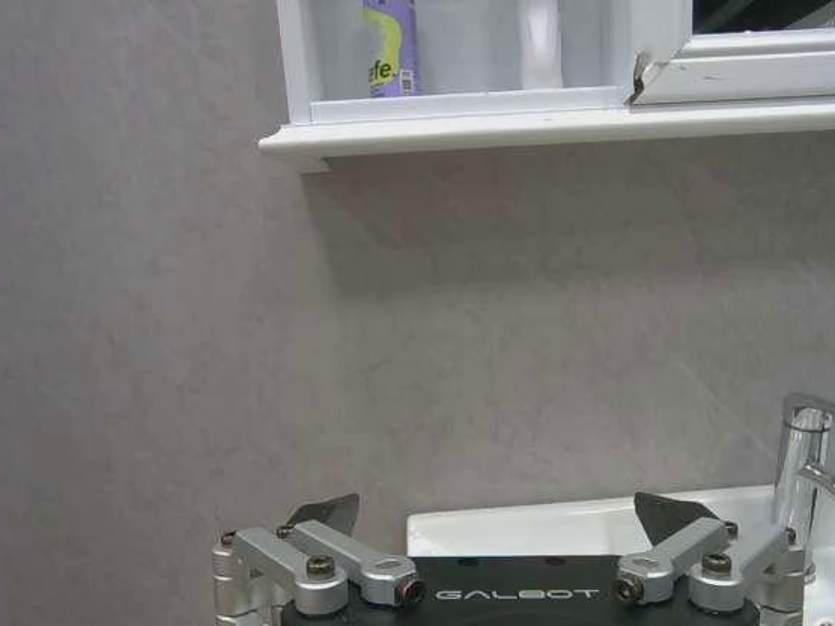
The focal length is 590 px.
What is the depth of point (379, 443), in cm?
63.8
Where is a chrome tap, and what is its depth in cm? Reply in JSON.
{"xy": [804, 477], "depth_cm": 55.9}
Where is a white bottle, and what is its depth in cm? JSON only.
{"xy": [540, 23], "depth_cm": 49.6}
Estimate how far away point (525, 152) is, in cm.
58.3
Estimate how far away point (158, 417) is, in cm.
62.3
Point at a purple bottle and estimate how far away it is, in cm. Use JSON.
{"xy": [393, 74], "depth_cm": 49.7}
